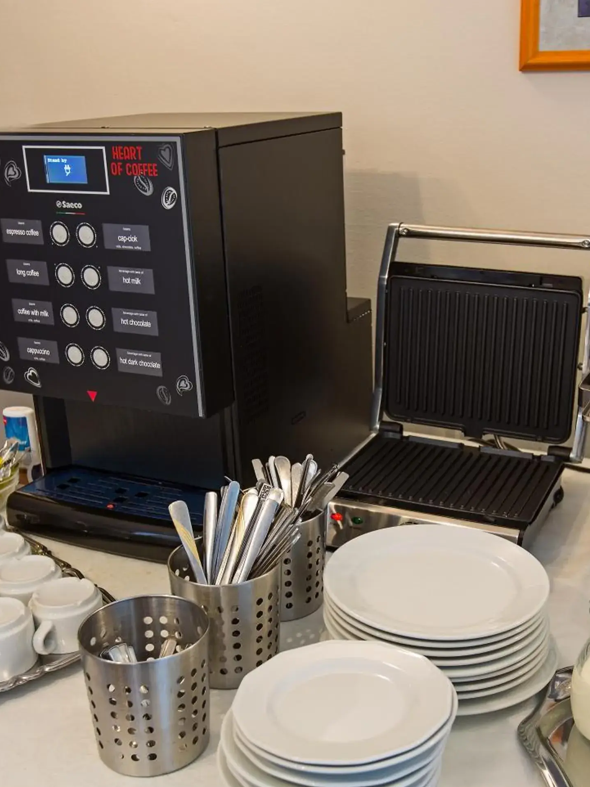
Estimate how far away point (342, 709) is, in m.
0.738
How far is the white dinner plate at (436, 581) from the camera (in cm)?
91.1
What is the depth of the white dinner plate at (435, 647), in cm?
81.8
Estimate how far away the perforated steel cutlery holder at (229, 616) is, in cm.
85.2
